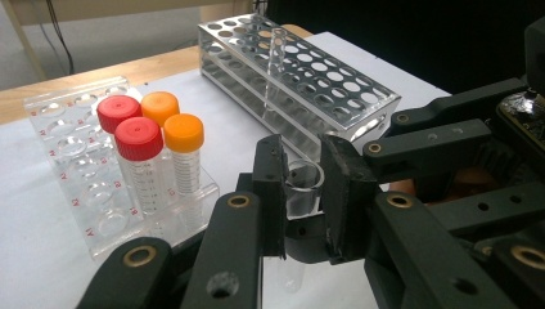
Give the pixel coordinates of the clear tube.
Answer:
(302, 188)

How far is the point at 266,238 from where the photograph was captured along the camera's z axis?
83 mm

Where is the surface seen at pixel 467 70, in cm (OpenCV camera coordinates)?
(65.8, -28.5, 93.4)

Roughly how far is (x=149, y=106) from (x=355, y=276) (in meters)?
0.200

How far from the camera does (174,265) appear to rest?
0.062 metres

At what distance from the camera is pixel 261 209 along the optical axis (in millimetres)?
72

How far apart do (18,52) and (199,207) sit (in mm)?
2105

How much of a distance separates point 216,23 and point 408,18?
3.064ft

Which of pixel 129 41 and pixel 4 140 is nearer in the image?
pixel 4 140

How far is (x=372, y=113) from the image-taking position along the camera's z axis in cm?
26.7

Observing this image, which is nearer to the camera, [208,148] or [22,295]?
[22,295]

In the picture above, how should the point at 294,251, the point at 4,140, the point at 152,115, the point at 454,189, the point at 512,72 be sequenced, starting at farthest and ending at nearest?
the point at 512,72, the point at 4,140, the point at 152,115, the point at 454,189, the point at 294,251

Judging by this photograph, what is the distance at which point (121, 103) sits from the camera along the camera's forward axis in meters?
0.143

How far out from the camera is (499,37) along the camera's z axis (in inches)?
32.98

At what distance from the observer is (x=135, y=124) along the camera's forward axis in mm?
133

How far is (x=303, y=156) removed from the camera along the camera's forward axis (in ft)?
0.990

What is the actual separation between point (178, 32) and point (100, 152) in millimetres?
2147

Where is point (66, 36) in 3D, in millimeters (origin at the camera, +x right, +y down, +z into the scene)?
(-1340, -766, 1798)
